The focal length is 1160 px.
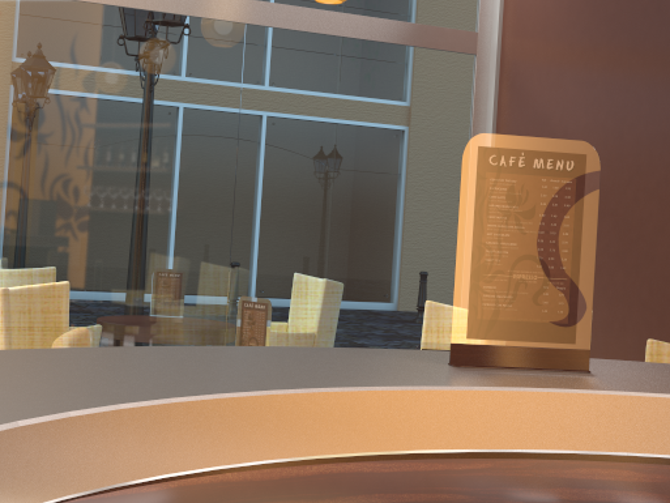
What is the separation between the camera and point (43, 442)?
4.21 feet

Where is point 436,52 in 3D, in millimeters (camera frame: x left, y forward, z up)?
(-640, 7228, 1248)

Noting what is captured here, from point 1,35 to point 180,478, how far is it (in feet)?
16.9

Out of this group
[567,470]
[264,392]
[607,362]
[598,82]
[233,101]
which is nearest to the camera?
[264,392]

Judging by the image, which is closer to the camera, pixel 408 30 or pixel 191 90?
pixel 191 90

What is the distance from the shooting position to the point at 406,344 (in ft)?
23.7

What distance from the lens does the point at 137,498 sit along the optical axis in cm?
167

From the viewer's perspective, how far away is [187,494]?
173 cm

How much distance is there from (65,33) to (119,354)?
4788 mm

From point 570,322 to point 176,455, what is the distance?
87 centimetres

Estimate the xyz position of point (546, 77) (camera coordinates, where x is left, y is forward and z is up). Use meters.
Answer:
(-1.25, 6.80, 1.03)

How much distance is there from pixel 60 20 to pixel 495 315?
484cm

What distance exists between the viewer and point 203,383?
1.63 meters

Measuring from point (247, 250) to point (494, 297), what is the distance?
4813 mm

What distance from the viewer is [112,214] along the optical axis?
649cm

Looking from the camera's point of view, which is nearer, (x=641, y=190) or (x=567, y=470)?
(x=567, y=470)

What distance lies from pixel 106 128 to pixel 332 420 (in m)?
5.05

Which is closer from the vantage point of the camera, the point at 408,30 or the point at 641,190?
the point at 641,190

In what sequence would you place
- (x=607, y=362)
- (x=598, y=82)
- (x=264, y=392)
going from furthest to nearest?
(x=598, y=82)
(x=607, y=362)
(x=264, y=392)

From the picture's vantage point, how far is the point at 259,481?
181 cm

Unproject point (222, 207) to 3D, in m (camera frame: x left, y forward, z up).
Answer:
(0.65, 6.74, 0.26)

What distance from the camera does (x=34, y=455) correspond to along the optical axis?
1272 mm

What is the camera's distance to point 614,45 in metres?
6.18
